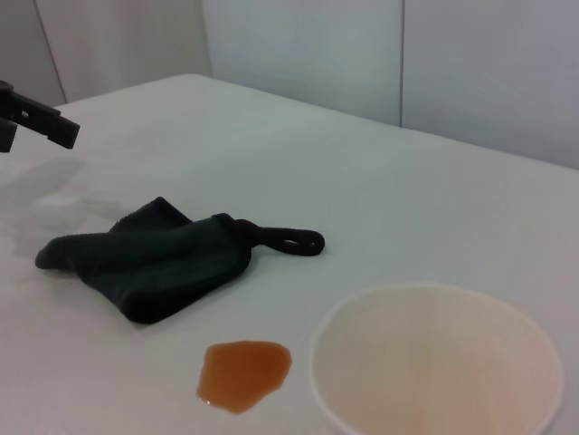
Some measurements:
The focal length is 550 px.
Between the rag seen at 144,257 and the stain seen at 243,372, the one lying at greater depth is the rag.
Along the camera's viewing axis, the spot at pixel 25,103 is 380 millimeters out.
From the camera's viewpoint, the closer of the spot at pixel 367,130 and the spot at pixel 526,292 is the spot at pixel 526,292.
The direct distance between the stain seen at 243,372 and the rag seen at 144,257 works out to 115 millimeters.
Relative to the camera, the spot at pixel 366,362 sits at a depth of 276 millimeters.
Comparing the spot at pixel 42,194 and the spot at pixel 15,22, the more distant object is the spot at pixel 15,22.
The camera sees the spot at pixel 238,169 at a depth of 506 millimeters.
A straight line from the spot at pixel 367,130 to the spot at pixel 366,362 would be 341 millimeters long.
